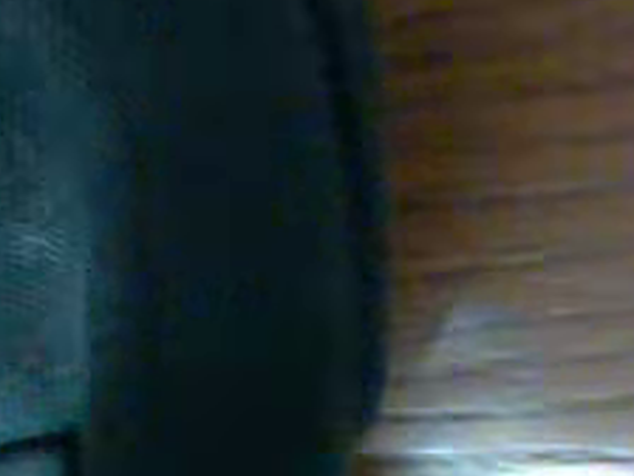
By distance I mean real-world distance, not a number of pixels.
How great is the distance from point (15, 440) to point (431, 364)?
0.043 meters

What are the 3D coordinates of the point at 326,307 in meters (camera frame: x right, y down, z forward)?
(0.001, 0.006, 0.080)

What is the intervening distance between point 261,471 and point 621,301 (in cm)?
3.5

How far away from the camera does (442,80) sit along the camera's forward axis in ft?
0.243

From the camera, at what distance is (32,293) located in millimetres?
83

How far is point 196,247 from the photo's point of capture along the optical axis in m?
0.076

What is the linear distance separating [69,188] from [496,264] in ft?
0.121

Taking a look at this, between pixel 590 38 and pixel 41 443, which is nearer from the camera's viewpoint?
pixel 590 38

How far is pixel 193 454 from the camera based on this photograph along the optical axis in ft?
0.278

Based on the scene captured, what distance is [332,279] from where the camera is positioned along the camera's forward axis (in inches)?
3.09

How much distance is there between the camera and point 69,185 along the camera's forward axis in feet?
0.250

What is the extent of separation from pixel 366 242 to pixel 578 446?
29 mm

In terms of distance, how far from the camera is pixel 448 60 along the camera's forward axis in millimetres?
73

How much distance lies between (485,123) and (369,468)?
0.038 meters

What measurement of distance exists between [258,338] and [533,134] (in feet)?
0.091

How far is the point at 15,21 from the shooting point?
0.069 metres

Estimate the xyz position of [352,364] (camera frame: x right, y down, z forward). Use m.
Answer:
(0.003, 0.011, 0.083)

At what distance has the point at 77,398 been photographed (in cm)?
8.7

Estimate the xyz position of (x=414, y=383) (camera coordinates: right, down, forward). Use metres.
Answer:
(0.009, 0.014, 0.088)
